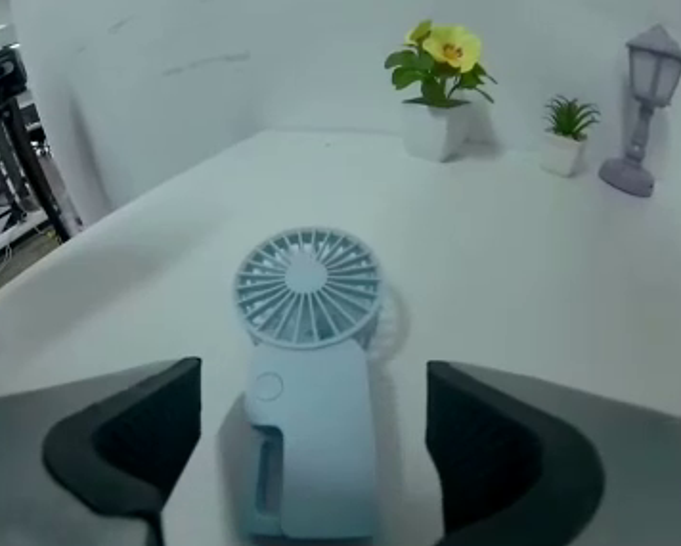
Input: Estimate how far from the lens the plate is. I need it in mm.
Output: I can't tell, because I don't see any plate.
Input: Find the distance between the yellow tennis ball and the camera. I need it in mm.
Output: This image doesn't seem to have a yellow tennis ball in it.
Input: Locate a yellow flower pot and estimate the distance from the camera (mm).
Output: (439,79), 243 mm
